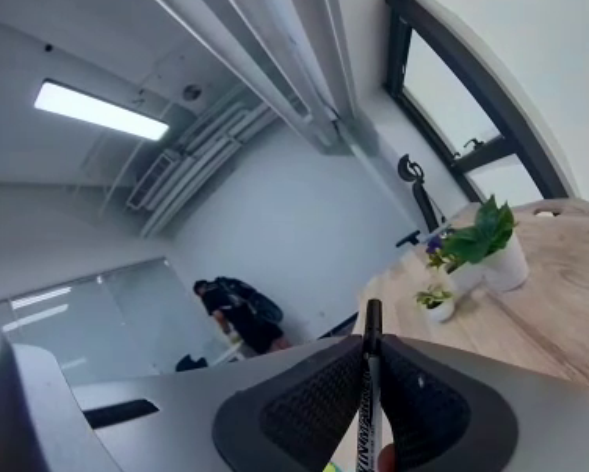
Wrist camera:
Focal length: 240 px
1. Work out how far the spot at pixel x=461, y=226 is from the camera's viewpoint.
A. 39cm
B. 19cm
C. 83cm
C
2. What is the distance between the camera and the spot at pixel x=306, y=246?
A. 473cm
B. 311cm
B
3. What is the distance between the camera and the spot at pixel x=196, y=221?
A. 204cm
B. 364cm
C. 649cm
B
